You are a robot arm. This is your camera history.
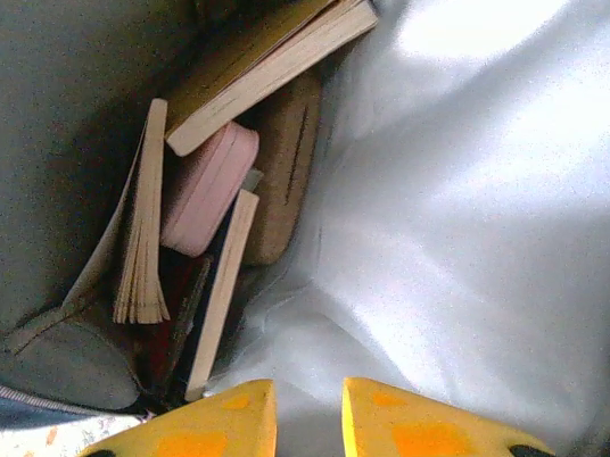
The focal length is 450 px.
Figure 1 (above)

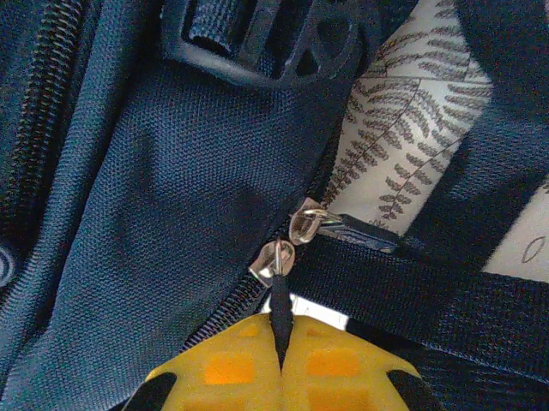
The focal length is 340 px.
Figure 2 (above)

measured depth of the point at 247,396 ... 5.6 centimeters.
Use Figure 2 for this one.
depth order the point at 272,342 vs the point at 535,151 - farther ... The point at 535,151.
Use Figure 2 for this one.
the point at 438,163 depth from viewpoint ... 11.7 centimeters.
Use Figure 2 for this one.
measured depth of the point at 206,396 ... 5.7 centimeters.
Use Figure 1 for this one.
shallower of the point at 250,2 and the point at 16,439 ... The point at 250,2.
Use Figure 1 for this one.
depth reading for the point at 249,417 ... 7.3 centimeters.
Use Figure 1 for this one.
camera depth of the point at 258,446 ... 6.5 centimeters.
